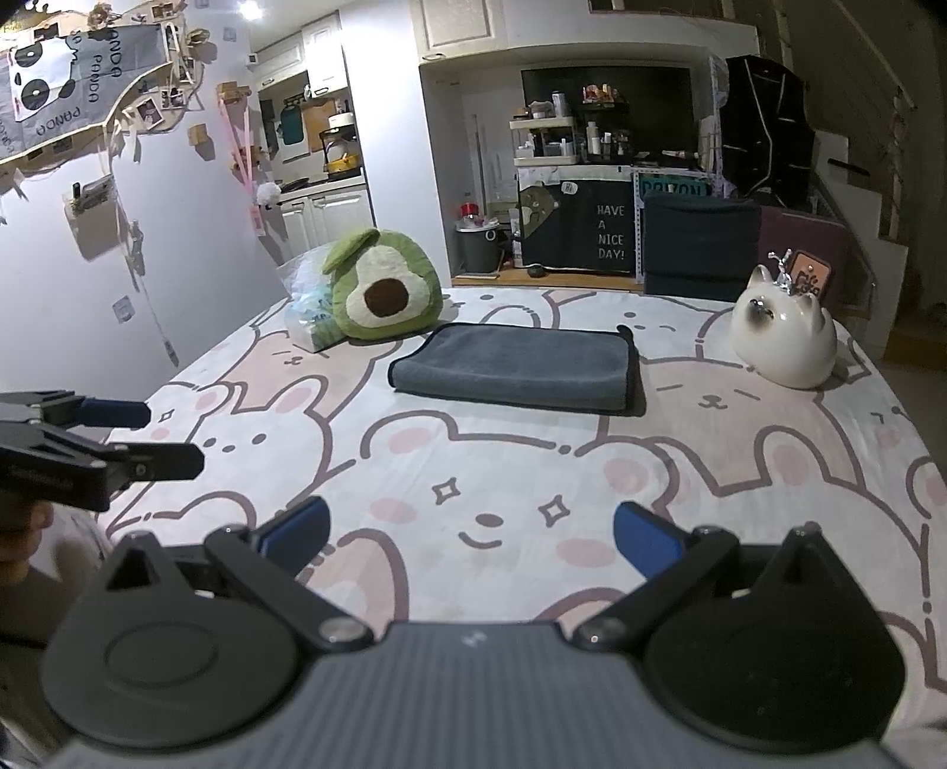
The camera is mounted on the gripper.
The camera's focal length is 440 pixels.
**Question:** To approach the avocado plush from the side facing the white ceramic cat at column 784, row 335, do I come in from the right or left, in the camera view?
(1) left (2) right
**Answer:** (2)

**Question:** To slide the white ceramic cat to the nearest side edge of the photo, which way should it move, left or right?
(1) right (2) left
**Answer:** (1)

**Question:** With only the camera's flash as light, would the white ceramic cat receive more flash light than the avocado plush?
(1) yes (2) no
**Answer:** (1)

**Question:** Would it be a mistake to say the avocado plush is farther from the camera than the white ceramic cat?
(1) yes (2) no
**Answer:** (2)

